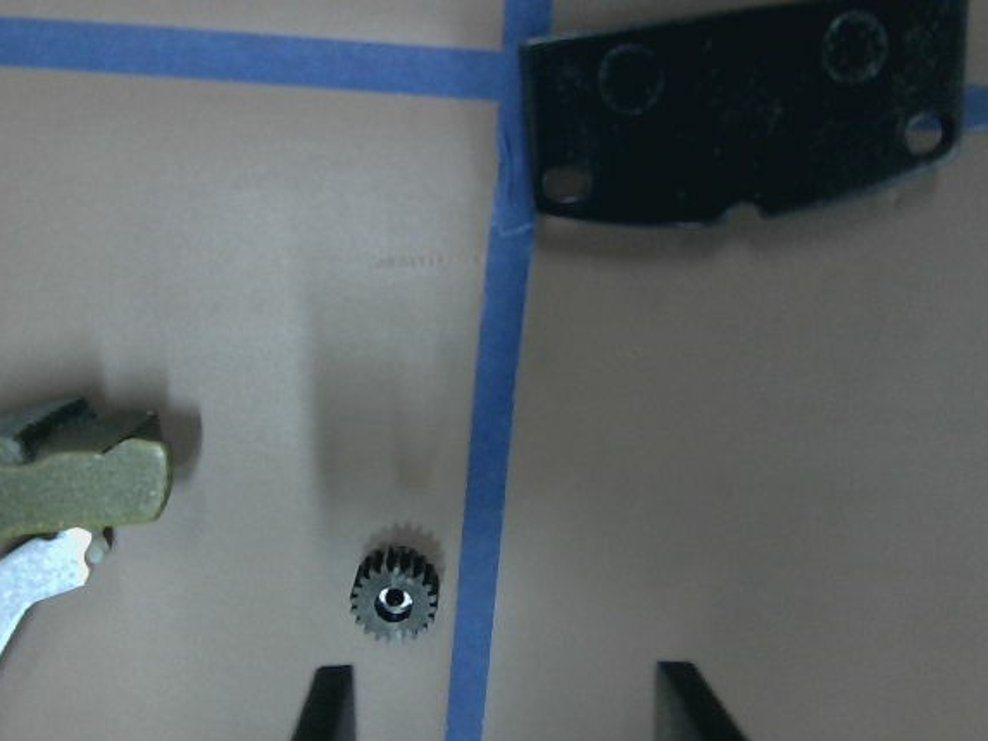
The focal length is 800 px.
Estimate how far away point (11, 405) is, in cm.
19.6
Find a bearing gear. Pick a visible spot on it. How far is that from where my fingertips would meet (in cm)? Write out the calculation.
Where the fingertips would meet: at (502, 703), depth ≈ 16.0 cm
Bearing gear: at (395, 590), depth ≈ 20.3 cm
Ahead = object depth − fingertip depth = 20.3 − 16.0 = 4.3 cm
Right of the fingertips ≈ -2.4 cm
Down from the fingertips ≈ -1.4 cm
Straight-line distance = √(ahead² + right² + down²) = √(4.3² + (-2.4)² + (-1.4)²) = 5.1 cm
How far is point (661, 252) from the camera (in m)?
0.183
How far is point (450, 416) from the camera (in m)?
0.195
